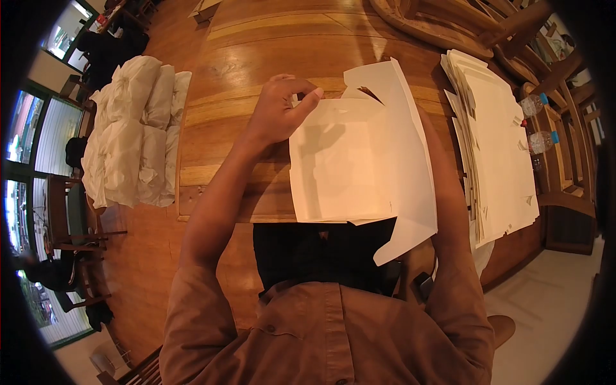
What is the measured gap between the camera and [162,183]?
1.477 ft

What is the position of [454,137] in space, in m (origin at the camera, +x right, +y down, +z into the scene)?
(0.306, -0.112, 0.320)

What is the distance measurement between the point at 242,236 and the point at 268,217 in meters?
0.890

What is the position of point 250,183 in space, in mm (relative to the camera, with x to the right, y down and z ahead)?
(-102, -13, 338)

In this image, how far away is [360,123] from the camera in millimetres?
331

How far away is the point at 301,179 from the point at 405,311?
27.6cm

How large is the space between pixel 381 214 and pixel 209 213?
279 millimetres

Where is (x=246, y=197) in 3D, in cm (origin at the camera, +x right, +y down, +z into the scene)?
(-10.9, 1.3, 33.6)

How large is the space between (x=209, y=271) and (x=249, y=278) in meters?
0.961

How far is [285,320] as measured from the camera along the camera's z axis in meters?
0.257

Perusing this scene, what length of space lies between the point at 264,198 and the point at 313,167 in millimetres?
98

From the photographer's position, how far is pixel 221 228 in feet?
0.962

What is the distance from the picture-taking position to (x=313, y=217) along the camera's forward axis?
1.075 ft

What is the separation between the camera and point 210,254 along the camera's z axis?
0.279m

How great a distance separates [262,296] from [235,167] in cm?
38.9

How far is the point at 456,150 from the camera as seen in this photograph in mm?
321

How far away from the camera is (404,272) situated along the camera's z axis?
59.9 cm

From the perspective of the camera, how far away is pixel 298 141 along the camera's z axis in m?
0.339
